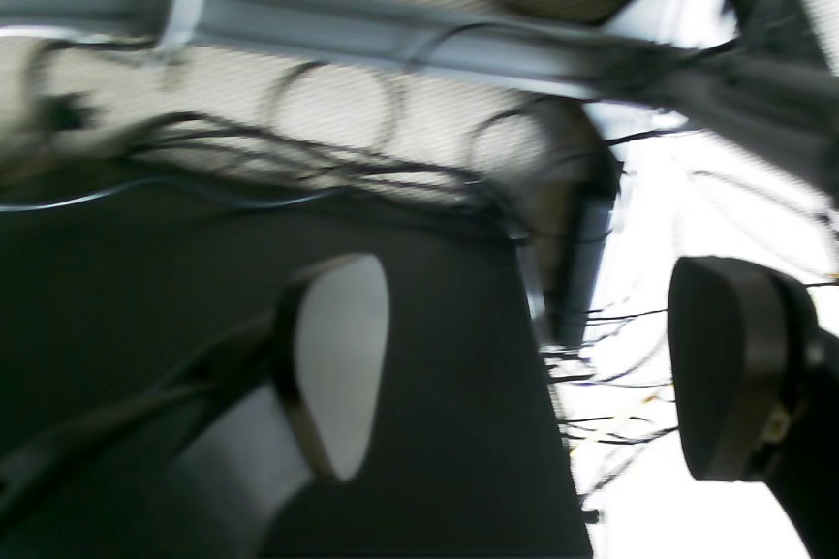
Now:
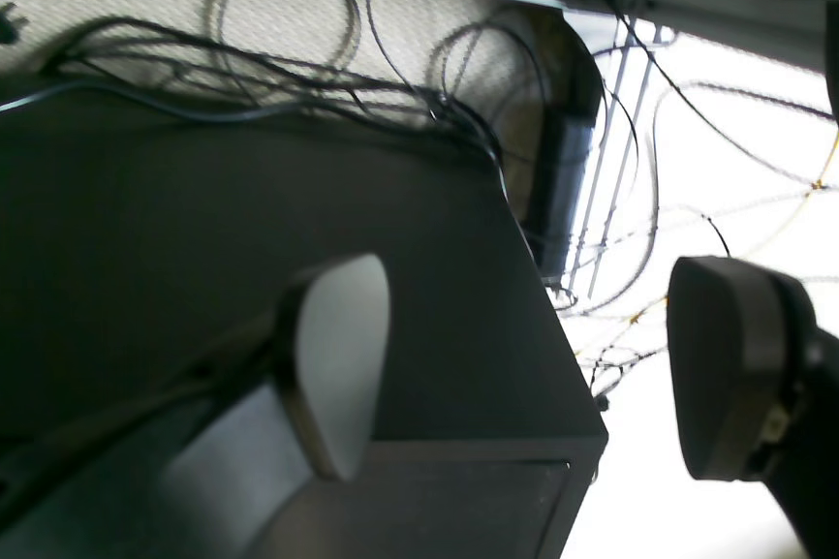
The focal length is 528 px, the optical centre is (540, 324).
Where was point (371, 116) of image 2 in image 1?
[407, 198]
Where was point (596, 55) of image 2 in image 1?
[619, 141]
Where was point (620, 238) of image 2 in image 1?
[638, 313]
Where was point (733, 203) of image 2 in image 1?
hidden
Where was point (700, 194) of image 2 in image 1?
hidden
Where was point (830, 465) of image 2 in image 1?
on the gripper
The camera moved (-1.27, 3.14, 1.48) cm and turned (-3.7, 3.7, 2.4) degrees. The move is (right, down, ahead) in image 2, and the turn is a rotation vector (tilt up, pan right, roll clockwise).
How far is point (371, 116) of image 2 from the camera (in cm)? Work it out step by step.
Same point in image 1: (407, 198)
Lens distortion: small
Corrected for the turn = (407, 198) rotated by (3.7, -3.7, -2.4) degrees = (361, 165)
Parallax in y = 165 - 116 = 49 px
Pixels from centre = 165 - 324 = -159 px
Depth = (focal length · move down - pixels from centre · move ahead) / parallax = (528 · 3.14 - (-159) · 1.48) / 49 = (1657.92 - (-235.32)) / 49 = 1893.24 / 49 = 38.6 cm
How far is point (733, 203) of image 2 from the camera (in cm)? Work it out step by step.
Same point in image 1: hidden, so can't triangulate
Estimated depth ≈ 47.9 cm
